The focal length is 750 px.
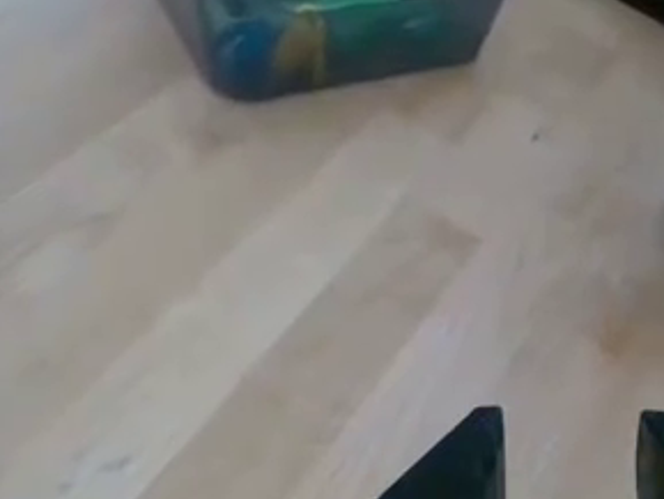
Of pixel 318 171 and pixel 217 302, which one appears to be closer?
pixel 217 302

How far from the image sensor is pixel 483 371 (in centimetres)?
34.1

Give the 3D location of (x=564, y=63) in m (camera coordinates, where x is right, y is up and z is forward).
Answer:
(0.157, 0.127, 0.494)

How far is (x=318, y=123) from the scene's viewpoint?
432 millimetres

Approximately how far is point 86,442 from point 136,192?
129mm

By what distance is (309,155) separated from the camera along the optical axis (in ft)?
1.36

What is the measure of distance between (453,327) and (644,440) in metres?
0.26

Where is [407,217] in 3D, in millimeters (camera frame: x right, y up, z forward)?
(41, 17, 395)

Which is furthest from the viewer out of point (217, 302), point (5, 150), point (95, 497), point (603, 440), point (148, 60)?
point (148, 60)

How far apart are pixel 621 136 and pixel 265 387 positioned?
0.915 ft

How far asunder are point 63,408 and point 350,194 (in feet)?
0.55

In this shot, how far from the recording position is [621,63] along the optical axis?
50.3 centimetres

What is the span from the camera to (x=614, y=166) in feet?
1.43

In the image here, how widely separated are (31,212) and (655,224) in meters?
0.32

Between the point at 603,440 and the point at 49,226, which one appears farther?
the point at 49,226

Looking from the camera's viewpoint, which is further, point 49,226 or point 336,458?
point 49,226

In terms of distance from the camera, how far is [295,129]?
0.43 meters

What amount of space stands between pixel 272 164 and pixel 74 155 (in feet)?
0.30

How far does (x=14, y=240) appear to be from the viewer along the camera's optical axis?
364 millimetres

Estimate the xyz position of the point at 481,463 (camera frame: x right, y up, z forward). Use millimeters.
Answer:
(17, -24, 82)

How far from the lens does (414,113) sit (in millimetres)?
445

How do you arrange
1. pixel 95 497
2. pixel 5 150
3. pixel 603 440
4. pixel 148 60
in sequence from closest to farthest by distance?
pixel 95 497, pixel 603 440, pixel 5 150, pixel 148 60

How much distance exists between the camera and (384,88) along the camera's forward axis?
0.46 meters
